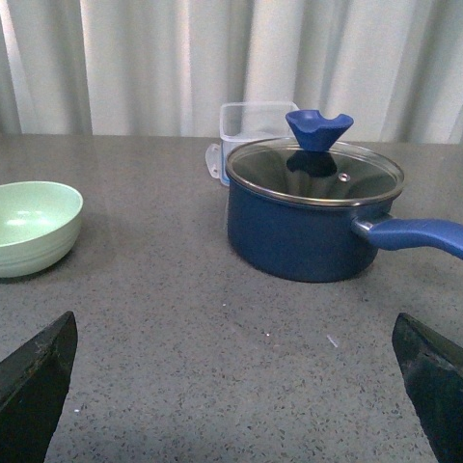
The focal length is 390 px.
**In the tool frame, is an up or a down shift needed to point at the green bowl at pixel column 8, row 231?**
Down.

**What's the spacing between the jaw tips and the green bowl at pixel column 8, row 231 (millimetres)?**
Approximately 392 millimetres.

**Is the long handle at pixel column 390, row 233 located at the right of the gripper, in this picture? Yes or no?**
Yes.

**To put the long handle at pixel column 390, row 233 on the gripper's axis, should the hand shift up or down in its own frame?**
Down.

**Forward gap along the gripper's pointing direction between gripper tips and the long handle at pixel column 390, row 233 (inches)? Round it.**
Approximately 7 inches.

